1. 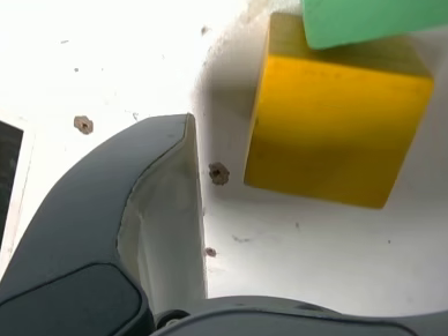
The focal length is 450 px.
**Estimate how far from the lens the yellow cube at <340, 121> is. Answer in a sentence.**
Looking through the camera, the yellow cube at <340, 121> is about 11.8 cm away.

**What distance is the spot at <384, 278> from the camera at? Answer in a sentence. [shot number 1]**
The image puts the spot at <384, 278> at a depth of 19.8 cm.

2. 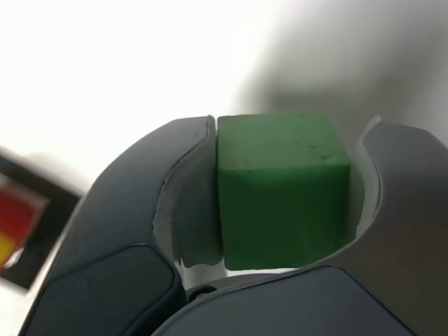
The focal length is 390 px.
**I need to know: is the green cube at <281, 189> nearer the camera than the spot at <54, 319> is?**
no

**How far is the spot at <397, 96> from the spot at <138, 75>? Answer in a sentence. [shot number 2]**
The straight-line distance between the spot at <397, 96> and the spot at <138, 75> is 13.9 cm.

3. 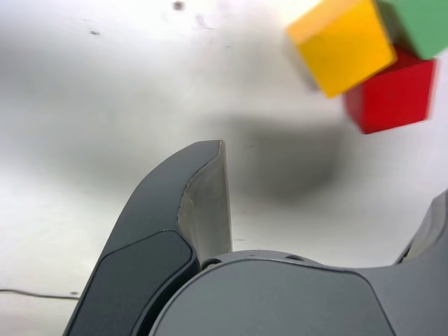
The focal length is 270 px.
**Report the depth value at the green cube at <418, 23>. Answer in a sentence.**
The green cube at <418, 23> lies at roughly 13.9 cm from the camera.

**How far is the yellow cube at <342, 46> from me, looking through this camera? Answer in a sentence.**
The distance between the lens and the yellow cube at <342, 46> is 14.6 cm.

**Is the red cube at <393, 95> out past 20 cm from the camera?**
no

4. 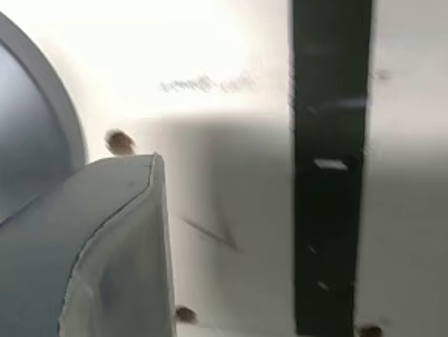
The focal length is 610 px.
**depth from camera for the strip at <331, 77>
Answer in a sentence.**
In this image, the depth of the strip at <331, 77> is roughly 16.3 cm.

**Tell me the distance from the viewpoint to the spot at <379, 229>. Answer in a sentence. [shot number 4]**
The distance between the lens and the spot at <379, 229> is 18.2 cm.

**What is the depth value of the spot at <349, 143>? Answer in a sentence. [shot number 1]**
The camera's distance to the spot at <349, 143> comes out to 12.1 cm.

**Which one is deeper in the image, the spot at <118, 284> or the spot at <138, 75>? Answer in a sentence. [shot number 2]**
Comparing the spot at <118, 284> and the spot at <138, 75>, the more distant object is the spot at <138, 75>.

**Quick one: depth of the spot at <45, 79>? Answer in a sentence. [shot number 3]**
In camera coordinates, the spot at <45, 79> has a depth of 20.3 cm.

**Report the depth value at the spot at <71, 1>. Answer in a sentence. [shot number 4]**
The range from the camera to the spot at <71, 1> is 16.5 cm.

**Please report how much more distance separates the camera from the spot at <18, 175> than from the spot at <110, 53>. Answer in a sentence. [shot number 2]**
Subtracting the depth of the spot at <110, 53> from that of the spot at <18, 175> gives 3.3 cm.

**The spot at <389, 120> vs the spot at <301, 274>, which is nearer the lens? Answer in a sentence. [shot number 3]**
Comparing the spot at <389, 120> and the spot at <301, 274>, the smaller distance from the camera belongs to the spot at <301, 274>.

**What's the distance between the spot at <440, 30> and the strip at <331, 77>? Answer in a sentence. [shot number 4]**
From the spot at <440, 30> to the strip at <331, 77> it is 2.8 cm.

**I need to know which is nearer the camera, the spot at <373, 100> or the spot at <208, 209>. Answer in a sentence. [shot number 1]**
Comparing how far the spot at <373, 100> and the spot at <208, 209> are from the camera, the nearer is the spot at <373, 100>.

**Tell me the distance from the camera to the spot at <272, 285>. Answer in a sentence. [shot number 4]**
The camera's distance to the spot at <272, 285> comes out to 20.0 cm.

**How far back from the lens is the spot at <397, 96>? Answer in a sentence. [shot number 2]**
The distance from the camera to the spot at <397, 96> is 20.9 cm.

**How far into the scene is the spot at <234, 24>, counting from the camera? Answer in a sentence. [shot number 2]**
The z-distance from the camera to the spot at <234, 24> is 19.4 cm.

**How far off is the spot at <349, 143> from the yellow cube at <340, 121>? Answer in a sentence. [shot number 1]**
Going straight from the yellow cube at <340, 121> to the spot at <349, 143> covers 0.7 cm.

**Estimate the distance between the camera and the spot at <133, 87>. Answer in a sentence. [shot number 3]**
The distance from the camera to the spot at <133, 87> is 20.6 cm.

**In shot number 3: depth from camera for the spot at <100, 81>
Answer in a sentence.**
In camera coordinates, the spot at <100, 81> has a depth of 20.3 cm.

